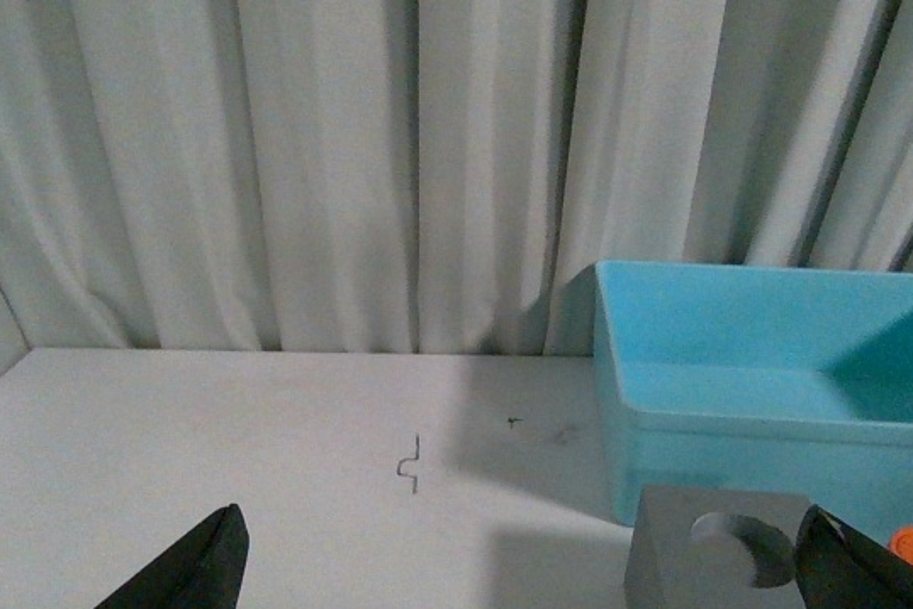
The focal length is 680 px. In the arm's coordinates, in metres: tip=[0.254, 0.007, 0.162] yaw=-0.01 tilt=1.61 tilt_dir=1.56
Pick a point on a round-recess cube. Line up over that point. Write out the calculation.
Round-recess cube: pixel (730, 606)
Spot straight below the gripper: below the picture
Offset right in the picture ≈ 0.126 m
Offset up in the picture ≈ 0.142 m
Picture right, in the arm's axes = (cos(yaw), sin(yaw)) = (cos(-0.01), sin(-0.01)) = (1.000, -0.010)
Picture up, in the arm's axes = (-sin(yaw), cos(yaw)) = (0.010, 1.000)
Move = offset right × picture right + offset up × picture up = 0.126 × (1.000, -0.010) + 0.142 × (0.010, 1.000) = (0.127, 0.141) m
Target = tip + move = (0.254, 0.007) + (0.127, 0.141) = (0.381, 0.148) m
Length of the move = √(0.127² + 0.141²) = 0.190 m
Lined up before the move (within 0.02 m)? 0.190 ≥ 0.02, so no
